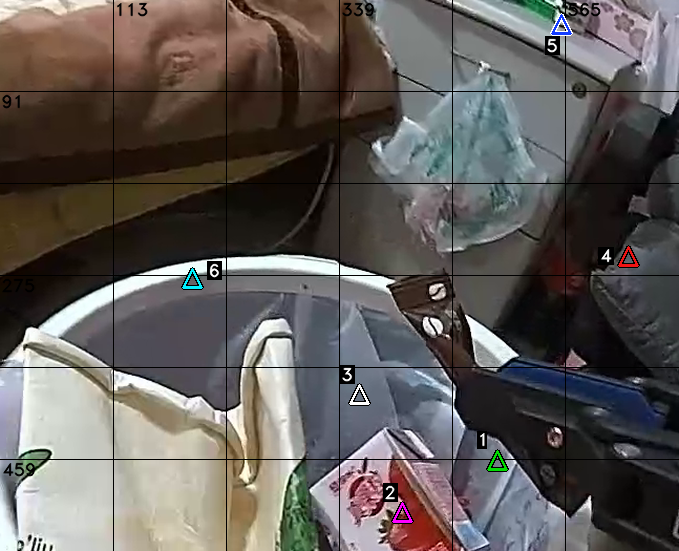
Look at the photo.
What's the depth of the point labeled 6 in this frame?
312 mm

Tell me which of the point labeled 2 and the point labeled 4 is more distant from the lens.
the point labeled 4

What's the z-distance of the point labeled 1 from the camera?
289 mm

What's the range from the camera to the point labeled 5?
990 mm

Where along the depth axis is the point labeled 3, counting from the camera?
343 mm

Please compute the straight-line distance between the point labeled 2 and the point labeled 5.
968 mm

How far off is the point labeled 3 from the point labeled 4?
418 mm

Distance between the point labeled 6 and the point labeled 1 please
171 mm

